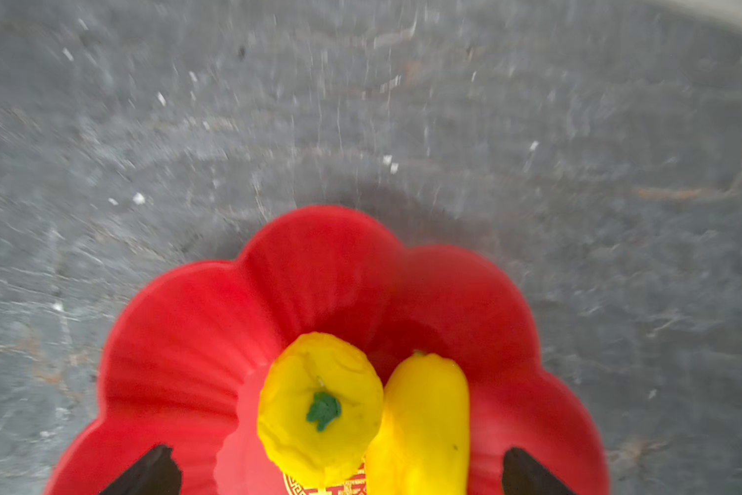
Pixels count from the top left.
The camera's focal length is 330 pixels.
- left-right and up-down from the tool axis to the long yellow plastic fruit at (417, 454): right: 34 mm, down: 52 mm
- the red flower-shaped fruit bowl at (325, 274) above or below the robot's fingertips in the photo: above
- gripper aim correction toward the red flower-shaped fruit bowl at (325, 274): left: 10 mm, up: 0 mm
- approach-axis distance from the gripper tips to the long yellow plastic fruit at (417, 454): 39 mm
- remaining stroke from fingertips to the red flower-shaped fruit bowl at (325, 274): 104 mm
